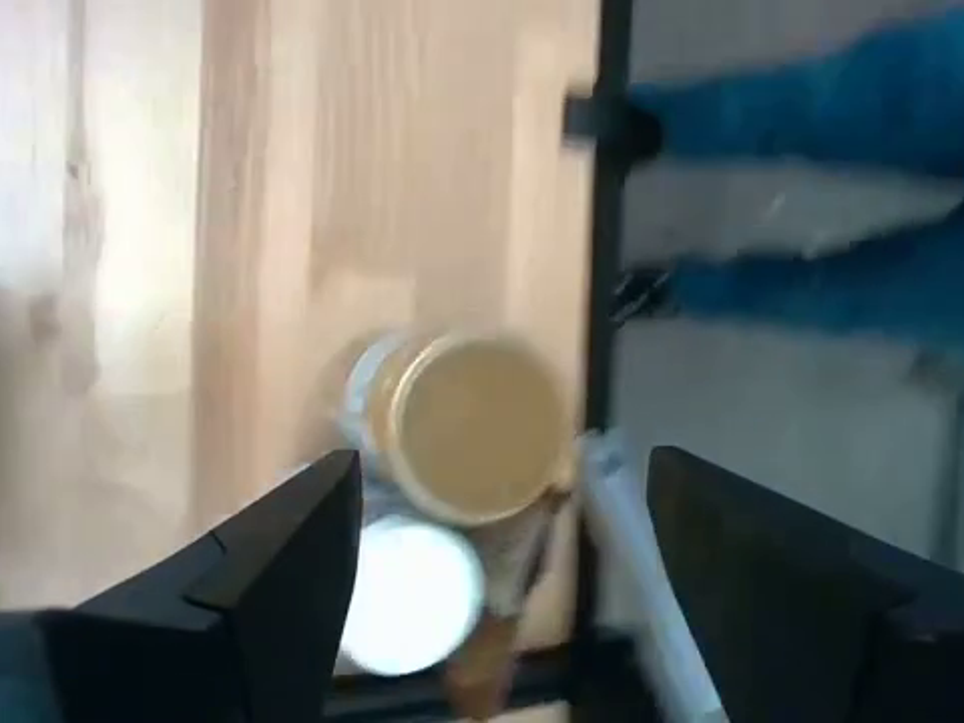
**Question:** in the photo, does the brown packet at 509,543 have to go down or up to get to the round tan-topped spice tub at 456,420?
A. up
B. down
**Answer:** A

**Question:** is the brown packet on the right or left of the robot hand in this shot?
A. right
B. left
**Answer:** A

